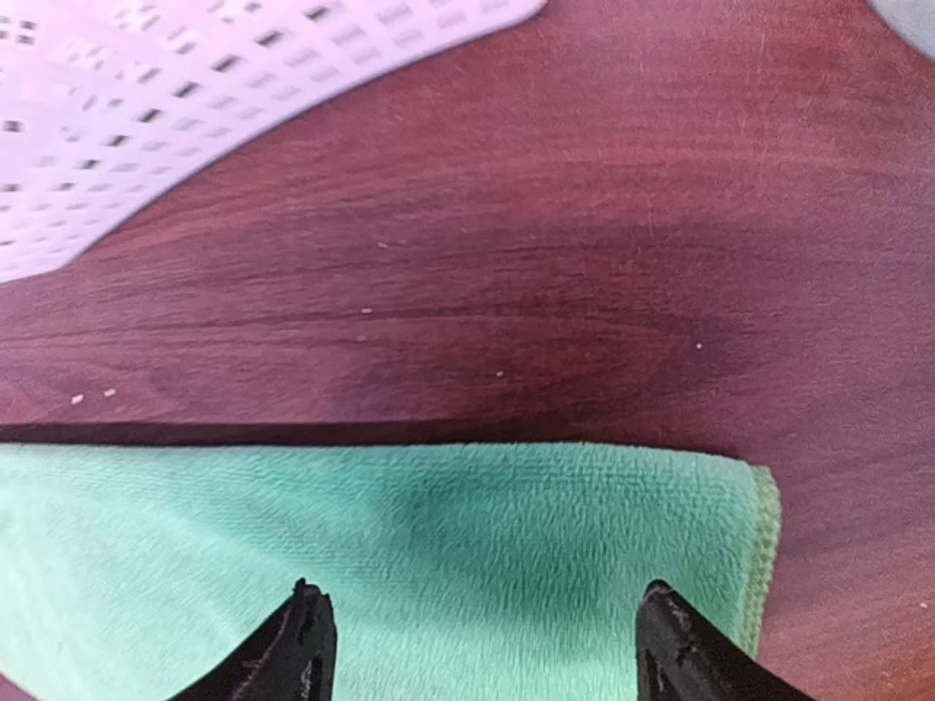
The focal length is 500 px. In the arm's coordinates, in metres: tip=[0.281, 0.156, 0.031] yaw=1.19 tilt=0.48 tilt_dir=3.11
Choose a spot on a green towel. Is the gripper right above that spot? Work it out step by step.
Green towel: at (485, 570)
Where the gripper would land: (498, 571)
Offset right in the picture: about -0.003 m
Offset up in the picture: about 0.000 m
Picture right, in the arm's axes = (cos(yaw), sin(yaw)) = (cos(1.19), sin(1.19)) = (0.372, 0.928)
Picture up, in the arm's axes = (-sin(yaw), cos(yaw)) = (-0.928, 0.372)
Move = offset right * picture right + offset up * picture up = -0.003 * (0.372, 0.928) + 0.000 * (-0.928, 0.372) = (-0.001, -0.003) m
Target = tip + move = (0.281, 0.156) + (-0.001, -0.003) = (0.280, 0.153) m
Length of the move = sqrt((-0.001)^2 + (-0.003)^2) = 0.003 m
Lined up (within 0.02 m)? 0.003 < 0.02, so yes
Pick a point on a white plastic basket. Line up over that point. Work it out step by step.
White plastic basket: at (127, 94)
Where the gripper would land: (498, 571)
Offset right in the picture: about -0.058 m
Offset up in the picture: about 0.103 m
Picture right, in the arm's axes = (cos(yaw), sin(yaw)) = (cos(1.19), sin(1.19)) = (0.372, 0.928)
Picture up, in the arm's axes = (-sin(yaw), cos(yaw)) = (-0.928, 0.372)
Move = offset right * picture right + offset up * picture up = -0.058 * (0.372, 0.928) + 0.103 * (-0.928, 0.372) = (-0.117, -0.016) m
Target = tip + move = (0.281, 0.156) + (-0.117, -0.016) = (0.164, 0.140) m
Length of the move = sqrt((-0.117)^2 + (-0.016)^2) = 0.118 m
Lined up before the move (within 0.02 m)? 0.118 >= 0.02, so no
